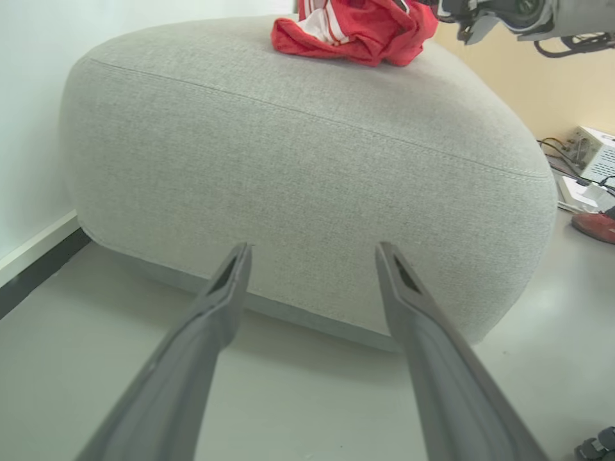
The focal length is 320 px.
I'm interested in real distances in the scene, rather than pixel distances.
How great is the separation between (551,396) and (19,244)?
0.786 meters

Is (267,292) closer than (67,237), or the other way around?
(267,292)

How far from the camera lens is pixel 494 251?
0.962 ft

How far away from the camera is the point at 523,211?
11.26 inches

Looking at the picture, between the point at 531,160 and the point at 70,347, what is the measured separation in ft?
1.847

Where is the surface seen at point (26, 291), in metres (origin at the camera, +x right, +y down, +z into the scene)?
(-0.390, 0.085, 0.425)

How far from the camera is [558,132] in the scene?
1250 millimetres

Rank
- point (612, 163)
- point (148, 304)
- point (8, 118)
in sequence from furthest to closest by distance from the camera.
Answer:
point (612, 163) > point (148, 304) > point (8, 118)

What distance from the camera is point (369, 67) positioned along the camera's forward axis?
33.9 centimetres

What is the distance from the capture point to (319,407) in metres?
0.397

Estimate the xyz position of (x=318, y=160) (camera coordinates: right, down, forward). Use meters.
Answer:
(0.009, -0.063, 0.283)

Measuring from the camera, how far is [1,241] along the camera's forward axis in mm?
385

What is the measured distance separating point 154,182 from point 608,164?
1478mm

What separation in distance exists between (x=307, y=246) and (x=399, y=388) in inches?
10.39

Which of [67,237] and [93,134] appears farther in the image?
[67,237]

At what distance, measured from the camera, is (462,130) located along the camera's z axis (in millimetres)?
292

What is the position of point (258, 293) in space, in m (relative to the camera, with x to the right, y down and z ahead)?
(-0.058, 0.075, 0.376)

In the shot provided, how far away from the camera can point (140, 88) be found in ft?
0.952

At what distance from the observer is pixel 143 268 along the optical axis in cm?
41.3

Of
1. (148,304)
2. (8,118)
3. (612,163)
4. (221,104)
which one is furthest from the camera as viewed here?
(612,163)

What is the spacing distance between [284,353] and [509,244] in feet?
1.017
